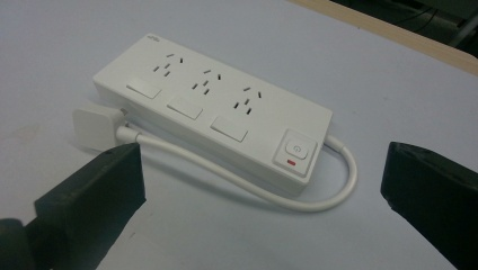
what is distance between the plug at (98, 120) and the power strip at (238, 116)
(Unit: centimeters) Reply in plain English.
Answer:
Straight line: 11.2 centimeters.
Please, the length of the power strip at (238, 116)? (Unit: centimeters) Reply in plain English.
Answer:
That's around 20.9 centimeters.
